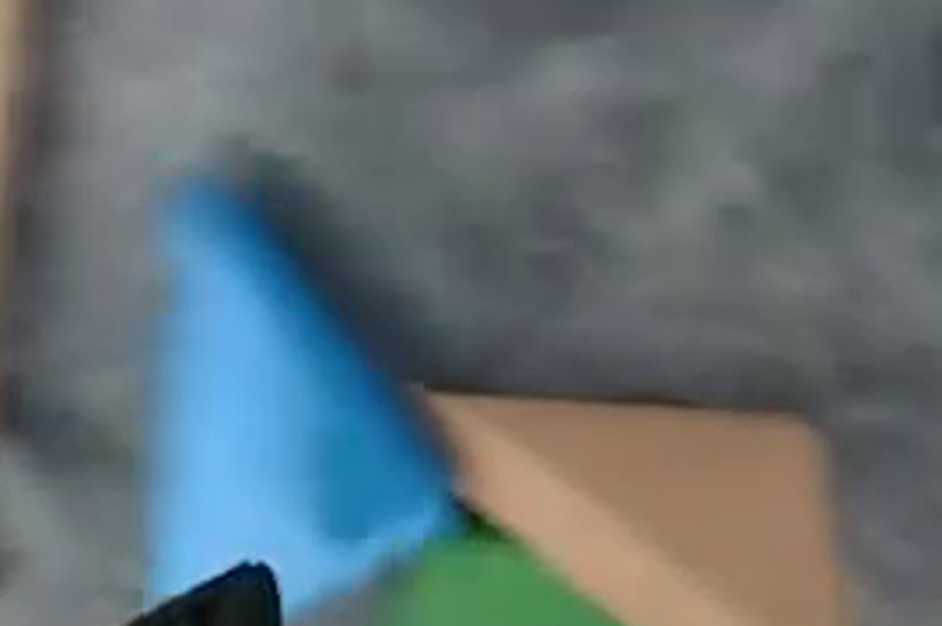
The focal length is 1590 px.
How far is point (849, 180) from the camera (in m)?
0.133
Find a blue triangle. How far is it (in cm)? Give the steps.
Pixel: (264, 428)
Edges: (304, 257), (304, 610)
Apparent size = 610 - 257 = 353 px
True size ≈ 3.2 cm
Depth = focal length * true size / apparent size = 1590 * 3.2 / 353 = 14.4 cm
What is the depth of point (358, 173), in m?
0.134
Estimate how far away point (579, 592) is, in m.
0.139
